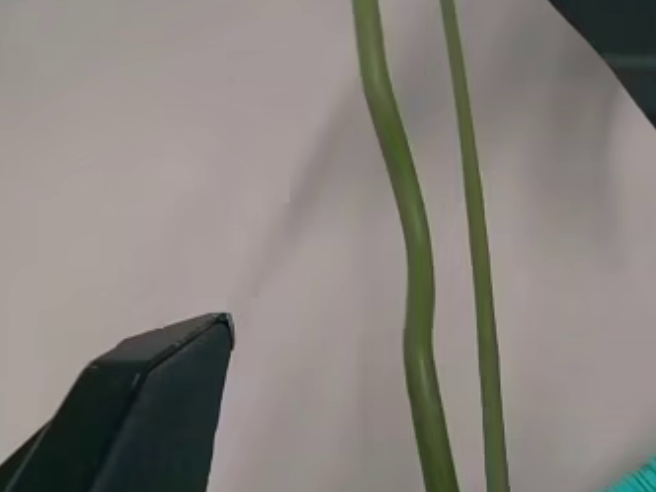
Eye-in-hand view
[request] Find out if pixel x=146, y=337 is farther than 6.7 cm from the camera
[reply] Yes
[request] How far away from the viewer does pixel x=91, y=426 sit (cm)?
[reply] 7.3 cm
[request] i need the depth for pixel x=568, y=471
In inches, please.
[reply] 9.3 in
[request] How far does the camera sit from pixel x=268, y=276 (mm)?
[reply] 314 mm
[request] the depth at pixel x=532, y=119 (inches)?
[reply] 14.5 in
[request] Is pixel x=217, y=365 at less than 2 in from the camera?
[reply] No
